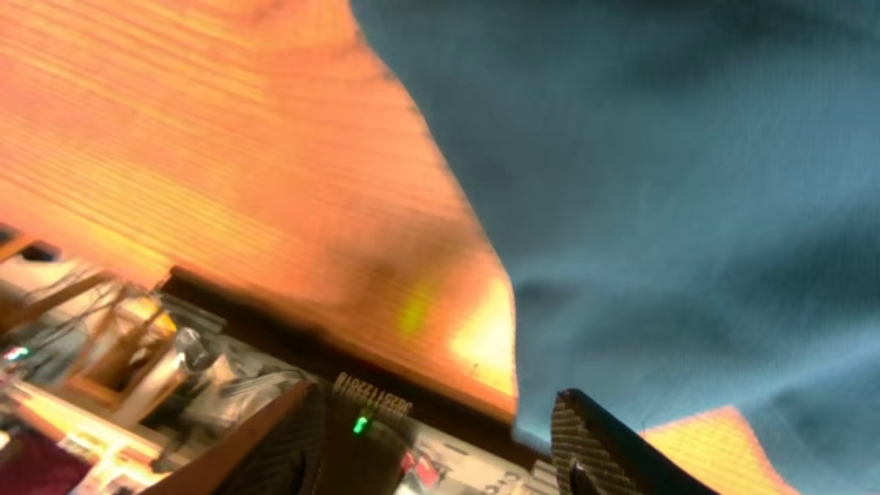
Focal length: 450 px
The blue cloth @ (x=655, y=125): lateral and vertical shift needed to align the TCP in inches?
Right by 2.3 inches, up by 2.0 inches

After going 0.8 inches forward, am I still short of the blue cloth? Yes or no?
Yes

